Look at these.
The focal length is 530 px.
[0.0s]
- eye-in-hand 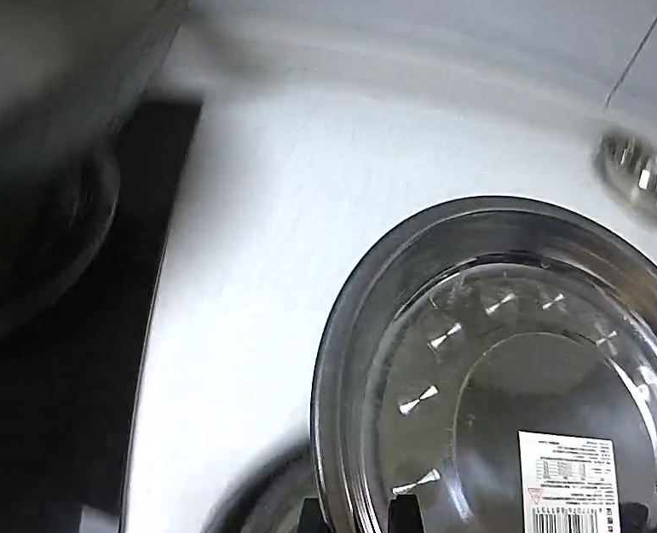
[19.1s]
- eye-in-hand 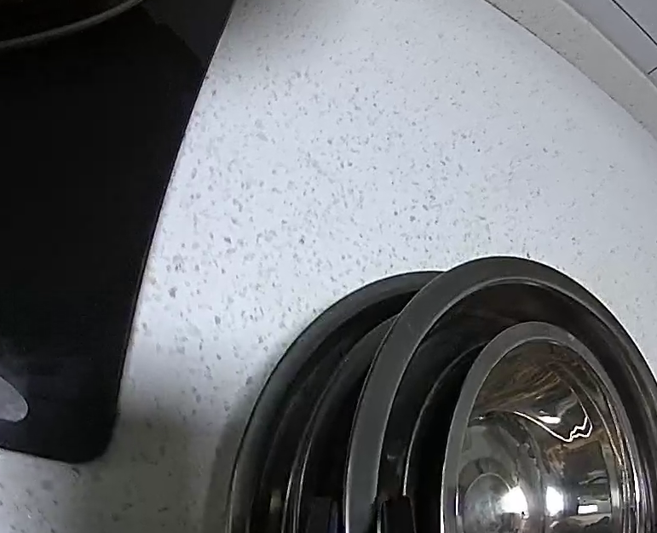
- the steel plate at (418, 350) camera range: 13.9 centimeters
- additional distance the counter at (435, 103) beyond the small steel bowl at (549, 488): 11.4 centimeters
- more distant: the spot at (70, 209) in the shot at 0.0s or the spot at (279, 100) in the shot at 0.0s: The spot at (279, 100) in the shot at 0.0s
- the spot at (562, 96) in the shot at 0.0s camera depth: 50.3 centimeters
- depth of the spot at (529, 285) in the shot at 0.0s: 16.7 centimeters
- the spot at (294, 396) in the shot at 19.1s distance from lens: 14.9 centimeters
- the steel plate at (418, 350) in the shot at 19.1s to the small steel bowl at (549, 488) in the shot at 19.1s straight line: 10.3 centimeters
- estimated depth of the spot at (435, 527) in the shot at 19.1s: 11.5 centimeters
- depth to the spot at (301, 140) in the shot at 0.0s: 39.2 centimeters
